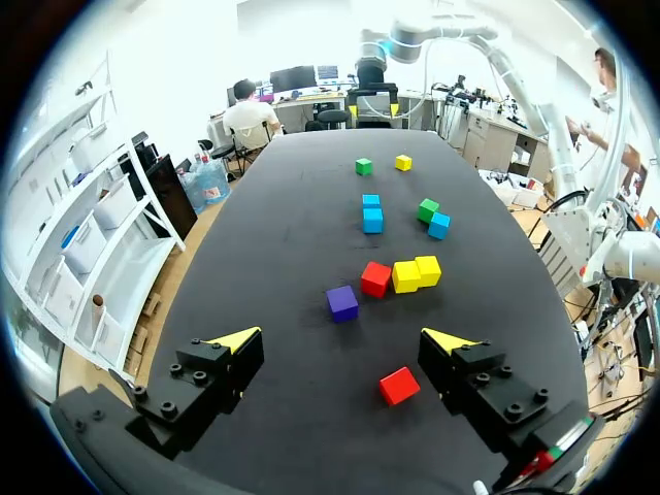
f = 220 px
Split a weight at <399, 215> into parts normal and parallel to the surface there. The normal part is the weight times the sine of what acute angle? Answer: 90°
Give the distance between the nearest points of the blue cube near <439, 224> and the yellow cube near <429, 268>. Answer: 0.07 m
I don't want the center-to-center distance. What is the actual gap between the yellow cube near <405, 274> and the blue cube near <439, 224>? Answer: 0.09 m
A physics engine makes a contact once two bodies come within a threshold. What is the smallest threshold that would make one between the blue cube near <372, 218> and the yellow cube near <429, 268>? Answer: 0.09 m
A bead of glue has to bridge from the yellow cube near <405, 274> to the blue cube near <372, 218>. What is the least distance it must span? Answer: 0.09 m
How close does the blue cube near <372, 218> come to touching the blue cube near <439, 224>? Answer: 0.08 m
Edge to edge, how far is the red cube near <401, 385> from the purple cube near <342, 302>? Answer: 0.08 m
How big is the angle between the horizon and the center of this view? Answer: 46°
